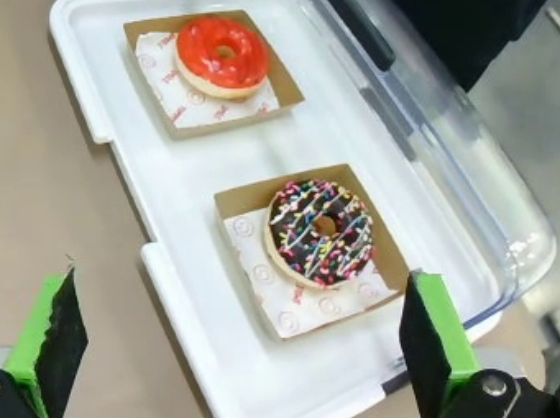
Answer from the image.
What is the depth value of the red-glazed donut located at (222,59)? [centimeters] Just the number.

56.6

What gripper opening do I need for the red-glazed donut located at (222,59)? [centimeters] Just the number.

8.9

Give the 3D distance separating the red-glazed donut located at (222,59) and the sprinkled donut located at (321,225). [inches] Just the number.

7.4

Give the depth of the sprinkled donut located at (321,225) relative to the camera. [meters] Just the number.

0.475

